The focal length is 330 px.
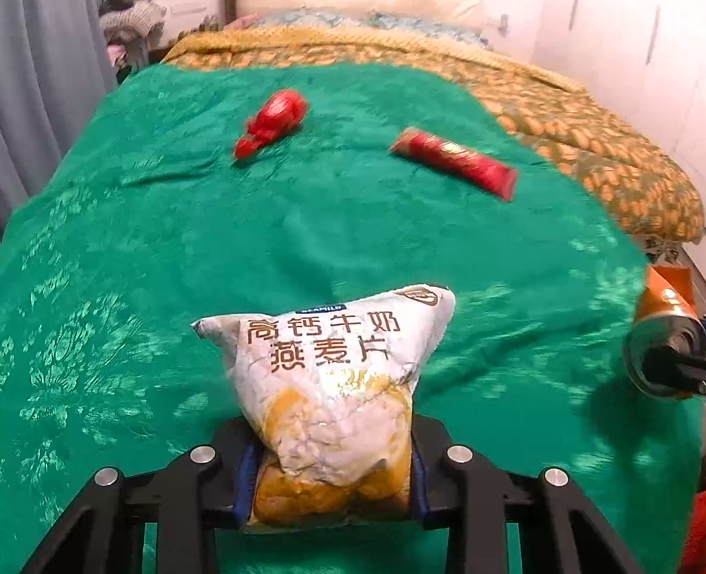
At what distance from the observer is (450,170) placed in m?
0.303

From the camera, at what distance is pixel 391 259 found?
211 mm

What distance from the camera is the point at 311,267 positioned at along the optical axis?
7.82 inches

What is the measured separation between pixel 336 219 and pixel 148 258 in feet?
0.441

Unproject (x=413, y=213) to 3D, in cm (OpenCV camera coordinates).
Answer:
(4.6, -5.6, 24.9)

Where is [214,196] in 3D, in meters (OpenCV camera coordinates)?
(-0.109, -0.074, 0.244)

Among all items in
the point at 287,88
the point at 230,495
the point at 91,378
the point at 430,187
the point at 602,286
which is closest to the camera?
the point at 230,495

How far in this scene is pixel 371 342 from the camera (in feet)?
0.305

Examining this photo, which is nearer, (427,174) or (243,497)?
(243,497)

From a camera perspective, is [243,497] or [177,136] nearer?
[243,497]

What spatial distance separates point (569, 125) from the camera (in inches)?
22.13

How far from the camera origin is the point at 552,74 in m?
1.105

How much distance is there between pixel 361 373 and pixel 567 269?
0.742 feet

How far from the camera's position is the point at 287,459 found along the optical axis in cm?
7.1

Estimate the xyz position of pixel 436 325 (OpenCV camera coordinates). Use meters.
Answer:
(0.028, 0.013, 0.109)

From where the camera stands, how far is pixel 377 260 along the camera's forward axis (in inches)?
8.21

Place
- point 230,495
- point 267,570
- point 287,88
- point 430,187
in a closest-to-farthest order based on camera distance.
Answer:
point 230,495 < point 267,570 < point 430,187 < point 287,88

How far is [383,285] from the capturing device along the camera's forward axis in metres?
0.194

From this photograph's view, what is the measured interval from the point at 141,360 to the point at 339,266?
0.127 metres

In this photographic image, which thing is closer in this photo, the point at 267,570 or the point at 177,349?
the point at 267,570

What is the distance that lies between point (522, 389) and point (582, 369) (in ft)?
0.172

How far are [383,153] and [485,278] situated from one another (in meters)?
0.177

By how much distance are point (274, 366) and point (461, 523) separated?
0.060 metres
